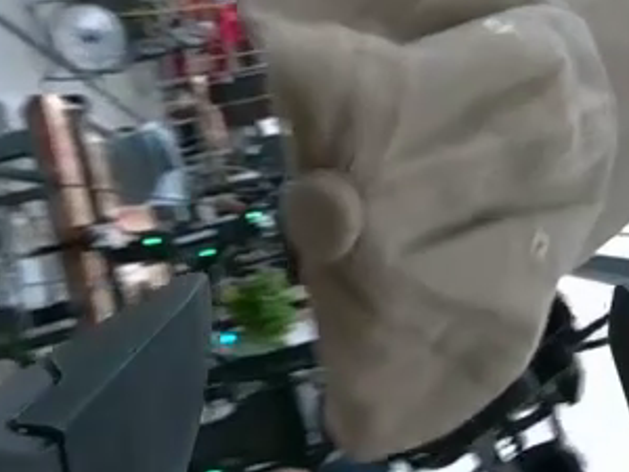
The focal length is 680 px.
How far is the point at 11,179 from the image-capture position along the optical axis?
7.306 ft

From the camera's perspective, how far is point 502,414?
0.992 ft

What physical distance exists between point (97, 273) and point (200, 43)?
3718 millimetres

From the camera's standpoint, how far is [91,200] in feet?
5.782

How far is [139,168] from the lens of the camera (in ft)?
6.861

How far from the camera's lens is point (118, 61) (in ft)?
15.863

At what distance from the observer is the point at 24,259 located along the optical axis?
2588 millimetres

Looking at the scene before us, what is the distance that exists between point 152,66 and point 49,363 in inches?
208.06

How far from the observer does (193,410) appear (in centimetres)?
9.8

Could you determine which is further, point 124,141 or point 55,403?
point 124,141

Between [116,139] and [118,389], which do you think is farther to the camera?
[116,139]

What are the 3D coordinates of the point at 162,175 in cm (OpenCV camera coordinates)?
(-46.7, -19.2, 215.6)

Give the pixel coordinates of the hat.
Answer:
(466,131)

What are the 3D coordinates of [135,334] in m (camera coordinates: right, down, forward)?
(-0.021, 0.012, 0.084)

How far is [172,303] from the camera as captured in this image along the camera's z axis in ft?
0.309
